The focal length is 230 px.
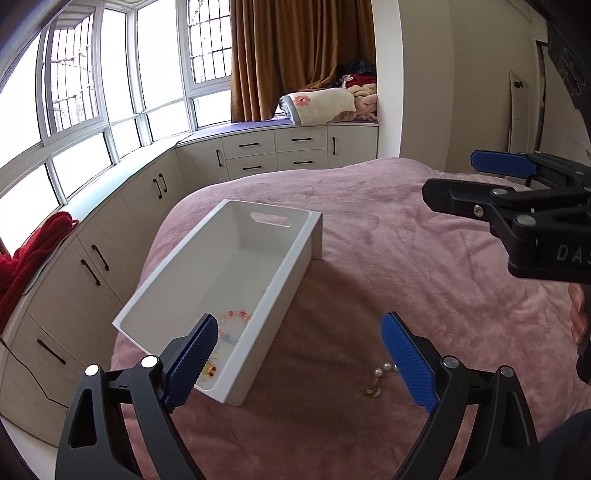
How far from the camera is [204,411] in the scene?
21.9cm

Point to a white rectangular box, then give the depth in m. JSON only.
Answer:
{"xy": [296, 255], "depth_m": 0.280}

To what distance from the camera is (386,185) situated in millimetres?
543

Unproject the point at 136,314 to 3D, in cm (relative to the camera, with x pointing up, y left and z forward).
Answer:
(-7.7, 20.9, 23.1)

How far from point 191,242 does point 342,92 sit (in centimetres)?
144.5

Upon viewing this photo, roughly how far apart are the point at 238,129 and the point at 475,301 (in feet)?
5.229

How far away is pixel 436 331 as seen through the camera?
28.0 centimetres

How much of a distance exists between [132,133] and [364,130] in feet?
6.828

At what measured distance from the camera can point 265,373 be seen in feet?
0.867

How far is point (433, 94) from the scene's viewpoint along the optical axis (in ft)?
2.915

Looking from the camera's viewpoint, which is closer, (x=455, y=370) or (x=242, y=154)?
(x=455, y=370)

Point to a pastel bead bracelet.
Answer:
(236, 325)

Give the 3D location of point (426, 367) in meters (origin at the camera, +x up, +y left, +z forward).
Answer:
(-0.043, -0.049, 0.068)

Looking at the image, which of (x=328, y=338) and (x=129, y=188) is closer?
(x=328, y=338)

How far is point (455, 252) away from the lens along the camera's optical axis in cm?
36.6

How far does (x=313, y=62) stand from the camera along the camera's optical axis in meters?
1.365

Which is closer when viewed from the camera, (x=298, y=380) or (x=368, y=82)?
(x=298, y=380)

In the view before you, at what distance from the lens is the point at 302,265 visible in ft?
1.176

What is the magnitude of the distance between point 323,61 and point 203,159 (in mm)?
1211
